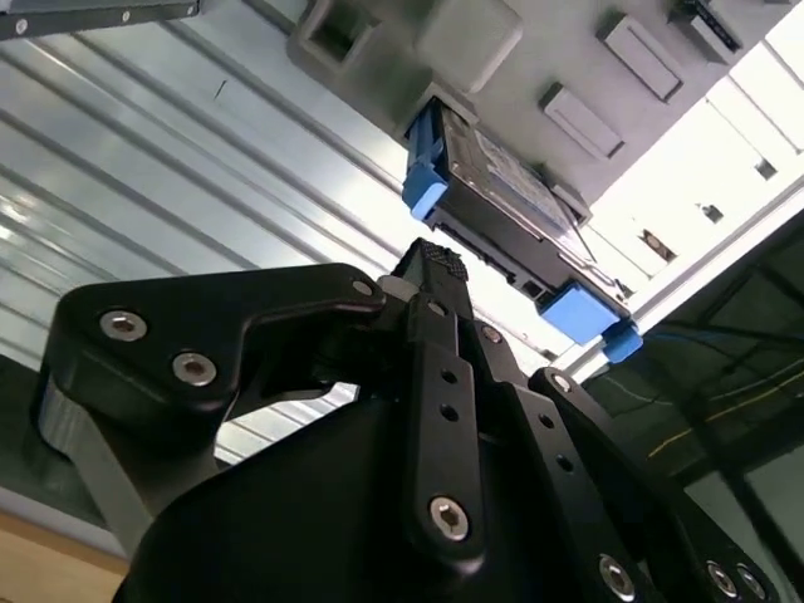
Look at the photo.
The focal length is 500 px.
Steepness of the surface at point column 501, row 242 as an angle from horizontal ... 2 degrees
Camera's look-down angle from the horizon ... 57 degrees
